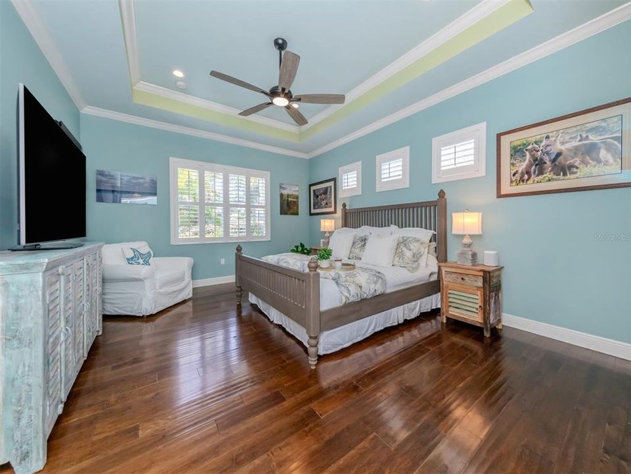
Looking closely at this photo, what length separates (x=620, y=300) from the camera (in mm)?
2131

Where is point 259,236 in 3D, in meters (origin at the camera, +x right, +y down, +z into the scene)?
(-1.26, -0.01, 5.50)

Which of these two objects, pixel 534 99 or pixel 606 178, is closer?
pixel 606 178

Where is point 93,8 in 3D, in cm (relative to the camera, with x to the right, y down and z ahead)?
(-190, -195, 208)

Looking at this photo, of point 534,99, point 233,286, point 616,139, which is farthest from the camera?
point 233,286

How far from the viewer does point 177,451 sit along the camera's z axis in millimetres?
1264

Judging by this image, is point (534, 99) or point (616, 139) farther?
point (534, 99)

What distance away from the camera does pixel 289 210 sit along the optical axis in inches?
233

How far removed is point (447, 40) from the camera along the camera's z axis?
2.65 metres

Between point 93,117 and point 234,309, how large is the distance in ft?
12.2

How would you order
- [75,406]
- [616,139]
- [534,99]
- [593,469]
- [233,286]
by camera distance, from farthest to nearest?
[233,286] → [534,99] → [616,139] → [75,406] → [593,469]

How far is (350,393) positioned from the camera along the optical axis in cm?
171

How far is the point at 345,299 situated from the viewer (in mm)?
2270

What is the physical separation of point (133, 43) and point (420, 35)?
10.5 feet

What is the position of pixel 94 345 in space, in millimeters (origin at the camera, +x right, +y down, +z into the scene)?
(-2155, 1061, 2375)

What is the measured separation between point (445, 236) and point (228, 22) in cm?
359

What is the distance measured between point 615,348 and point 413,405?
2064 mm

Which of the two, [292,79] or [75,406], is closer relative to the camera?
[75,406]

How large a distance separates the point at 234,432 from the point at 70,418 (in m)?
1.04

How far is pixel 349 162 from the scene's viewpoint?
4945mm

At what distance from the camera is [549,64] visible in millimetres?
2485

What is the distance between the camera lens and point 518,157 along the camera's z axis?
8.83ft

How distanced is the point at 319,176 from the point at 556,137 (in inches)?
162
